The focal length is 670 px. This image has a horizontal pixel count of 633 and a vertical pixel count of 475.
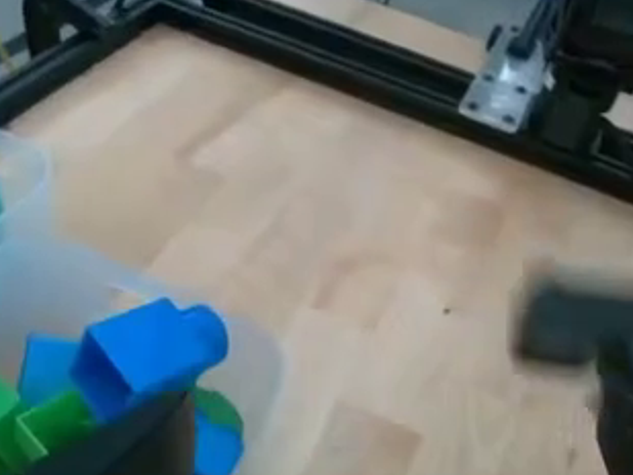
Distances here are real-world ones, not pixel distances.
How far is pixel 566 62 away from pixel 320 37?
0.707 feet

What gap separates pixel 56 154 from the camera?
0.461 m

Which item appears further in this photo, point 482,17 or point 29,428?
point 482,17

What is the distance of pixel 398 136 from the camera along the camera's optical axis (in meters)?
0.541

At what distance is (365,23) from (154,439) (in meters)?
0.619

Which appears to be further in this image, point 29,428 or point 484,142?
point 484,142

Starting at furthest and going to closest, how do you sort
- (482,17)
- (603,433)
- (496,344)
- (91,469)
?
(482,17)
(496,344)
(603,433)
(91,469)

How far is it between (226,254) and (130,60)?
23.2cm

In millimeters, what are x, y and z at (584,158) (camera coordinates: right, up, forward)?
(213, 62, 528)

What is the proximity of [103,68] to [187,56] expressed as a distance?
0.235 feet

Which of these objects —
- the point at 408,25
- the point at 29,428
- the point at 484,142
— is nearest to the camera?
the point at 29,428

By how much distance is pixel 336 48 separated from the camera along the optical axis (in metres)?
0.600

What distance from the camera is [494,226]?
0.477 m

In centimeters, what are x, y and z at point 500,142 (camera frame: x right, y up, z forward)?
(14.9, 7.6, 54.0)

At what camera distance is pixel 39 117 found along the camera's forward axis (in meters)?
0.489

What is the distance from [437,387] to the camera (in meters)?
0.367

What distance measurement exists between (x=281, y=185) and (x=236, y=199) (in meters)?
0.036

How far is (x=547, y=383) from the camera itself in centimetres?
38.1

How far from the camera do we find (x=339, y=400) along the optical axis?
352mm

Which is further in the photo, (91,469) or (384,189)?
(384,189)

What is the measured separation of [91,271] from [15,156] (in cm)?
7.0

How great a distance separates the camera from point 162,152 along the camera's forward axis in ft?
1.578

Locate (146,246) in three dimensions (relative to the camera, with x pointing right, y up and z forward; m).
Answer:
(-0.105, -0.006, 0.413)
